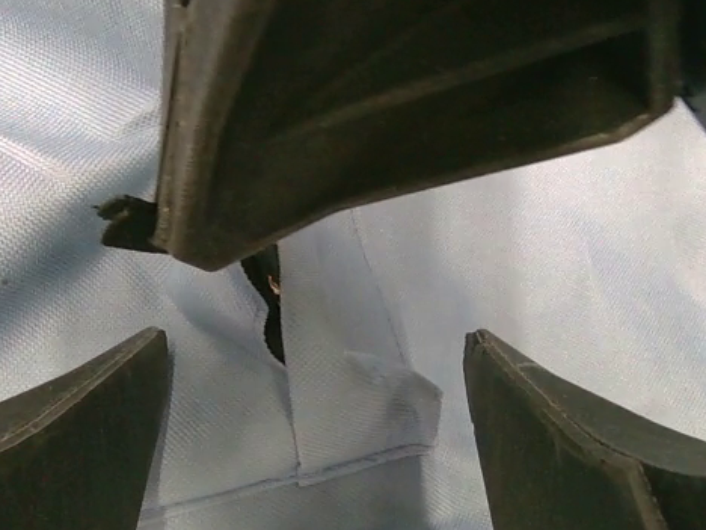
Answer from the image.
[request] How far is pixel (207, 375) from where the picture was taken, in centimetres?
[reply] roughly 15.0cm
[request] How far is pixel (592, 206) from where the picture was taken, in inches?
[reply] roughly 8.1in
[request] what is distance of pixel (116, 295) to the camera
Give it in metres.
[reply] roughly 0.147m
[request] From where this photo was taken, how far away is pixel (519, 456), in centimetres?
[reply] roughly 10.8cm
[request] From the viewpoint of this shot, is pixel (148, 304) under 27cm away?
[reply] yes
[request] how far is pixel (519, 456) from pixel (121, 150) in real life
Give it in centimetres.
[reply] roughly 11.4cm
